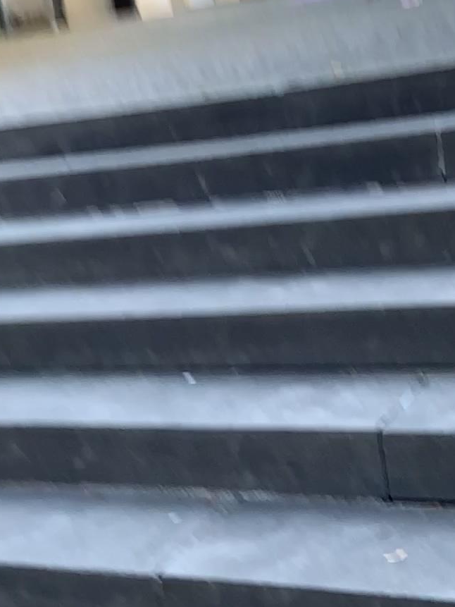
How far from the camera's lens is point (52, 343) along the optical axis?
109 inches

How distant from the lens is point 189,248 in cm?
291

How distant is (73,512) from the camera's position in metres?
2.28

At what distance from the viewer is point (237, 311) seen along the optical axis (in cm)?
261

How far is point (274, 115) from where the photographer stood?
332cm

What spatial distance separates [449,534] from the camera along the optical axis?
1.91m

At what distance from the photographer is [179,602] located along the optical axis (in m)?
2.00

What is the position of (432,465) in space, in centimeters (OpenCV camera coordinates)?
(38, 30, 206)

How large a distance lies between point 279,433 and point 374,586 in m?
0.48

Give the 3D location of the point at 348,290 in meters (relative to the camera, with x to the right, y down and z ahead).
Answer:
(0.27, -0.03, 2.54)

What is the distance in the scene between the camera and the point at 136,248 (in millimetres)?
3000

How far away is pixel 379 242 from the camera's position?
265 cm

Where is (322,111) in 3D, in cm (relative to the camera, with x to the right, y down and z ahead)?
(27, -56, 325)
